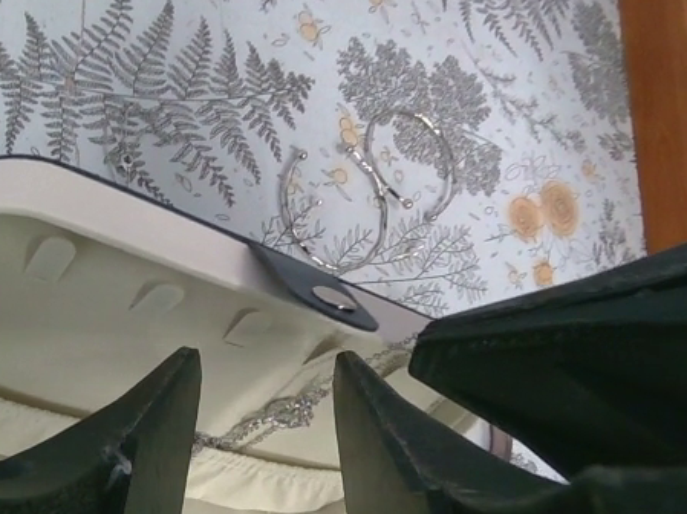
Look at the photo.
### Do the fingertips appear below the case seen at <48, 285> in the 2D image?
yes

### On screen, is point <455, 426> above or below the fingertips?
below

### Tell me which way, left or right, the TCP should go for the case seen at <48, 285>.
left

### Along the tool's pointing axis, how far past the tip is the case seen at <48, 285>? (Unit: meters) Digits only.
0.009

